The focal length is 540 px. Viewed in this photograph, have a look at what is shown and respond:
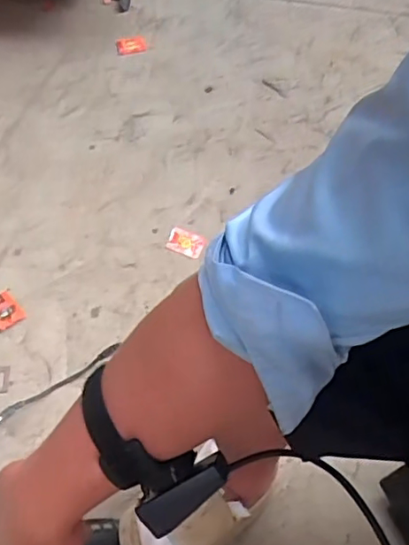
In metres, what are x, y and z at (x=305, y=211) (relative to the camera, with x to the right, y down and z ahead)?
(0.056, -0.034, 0.302)

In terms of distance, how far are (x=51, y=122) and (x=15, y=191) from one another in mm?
197

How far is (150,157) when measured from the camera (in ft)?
3.769

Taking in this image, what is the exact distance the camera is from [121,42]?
51.16 inches

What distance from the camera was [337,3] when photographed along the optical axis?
4.911 ft

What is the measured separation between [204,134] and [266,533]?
31.42 inches

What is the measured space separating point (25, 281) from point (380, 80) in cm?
97.8

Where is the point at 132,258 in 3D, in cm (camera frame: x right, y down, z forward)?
(-14.0, -2.7, 104.8)

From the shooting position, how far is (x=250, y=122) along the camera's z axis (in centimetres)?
123.5

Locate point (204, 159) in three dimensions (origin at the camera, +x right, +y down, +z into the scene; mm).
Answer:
(-1, -245, 1170)

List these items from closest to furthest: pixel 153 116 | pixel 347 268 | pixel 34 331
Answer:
pixel 347 268 → pixel 34 331 → pixel 153 116

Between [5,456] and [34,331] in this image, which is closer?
[5,456]

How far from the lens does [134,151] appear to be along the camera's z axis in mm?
1173

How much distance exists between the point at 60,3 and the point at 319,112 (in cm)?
70.3

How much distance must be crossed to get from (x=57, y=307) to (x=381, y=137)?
82.2 centimetres

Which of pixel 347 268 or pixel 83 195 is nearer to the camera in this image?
pixel 347 268

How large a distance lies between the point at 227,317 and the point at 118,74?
109.4cm

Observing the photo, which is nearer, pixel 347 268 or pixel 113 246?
pixel 347 268

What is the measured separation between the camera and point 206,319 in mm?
332

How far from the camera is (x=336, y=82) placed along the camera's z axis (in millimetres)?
1315

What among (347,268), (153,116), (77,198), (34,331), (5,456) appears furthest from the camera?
(153,116)

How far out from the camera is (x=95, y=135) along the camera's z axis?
46.39 inches

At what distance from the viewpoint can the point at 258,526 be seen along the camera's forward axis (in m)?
0.838
